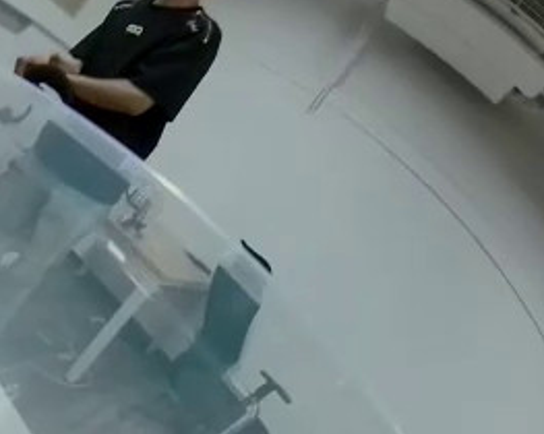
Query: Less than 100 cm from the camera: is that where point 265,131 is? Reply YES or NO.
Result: NO.
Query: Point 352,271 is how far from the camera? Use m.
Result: Approx. 2.112 m.
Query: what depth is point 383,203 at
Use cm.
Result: Approx. 218.5 cm.
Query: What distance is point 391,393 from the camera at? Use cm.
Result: Approx. 192.2 cm.
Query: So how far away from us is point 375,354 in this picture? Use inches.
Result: Approx. 78.3 in.
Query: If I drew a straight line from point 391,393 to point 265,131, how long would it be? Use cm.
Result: Approx. 187.8 cm.
